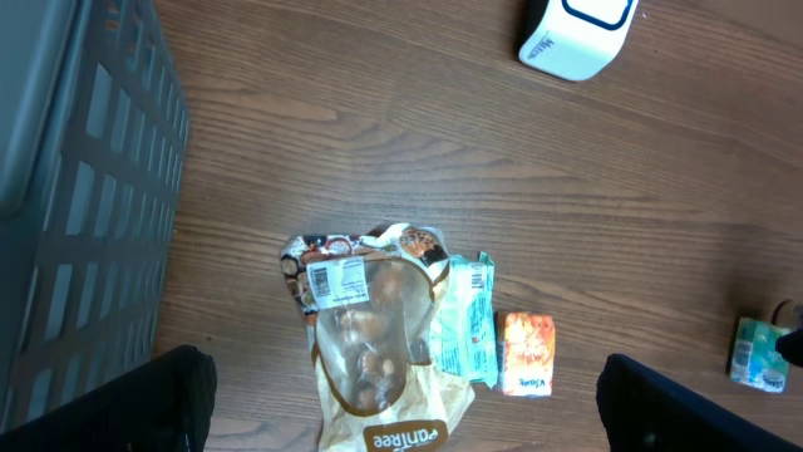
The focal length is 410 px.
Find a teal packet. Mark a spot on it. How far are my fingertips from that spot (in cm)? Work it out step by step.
Where the fingertips would meet: pixel (400, 371), depth ≈ 9.5 cm
Teal packet: pixel (461, 330), depth ≈ 37.4 cm
Forward = object depth − fingertip depth = 37.4 − 9.5 = 27.9 cm
Right of the fingertips ≈ 5.3 cm
Down from the fingertips ≈ 6.1 cm
Distance = √(forward² + right² + down²) = √(27.9² + 5.3² + 6.1²) = 29.0 cm
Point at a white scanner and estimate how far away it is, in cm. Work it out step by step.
Location: (575, 32)
Edge pixels: (525, 40), (624, 40)
Apparent size = 624 − 525 = 99 px
Real size ≈ 9.4 cm
Depth = focal length × real size / apparent size = 410 × 9.4 / 99 = 38.9 cm
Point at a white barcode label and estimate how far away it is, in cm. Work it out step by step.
Location: (339, 286)
Edge pixels: (310, 287), (364, 279)
Apparent size = √((364 − 310)² + (287 − 279)²) = 55 px
Real size ≈ 4.6 cm
Depth = focal length × real size / apparent size = 410 × 4.6 / 55 = 34.3 cm
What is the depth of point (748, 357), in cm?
46.0
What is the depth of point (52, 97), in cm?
11.8
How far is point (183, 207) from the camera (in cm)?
34.3
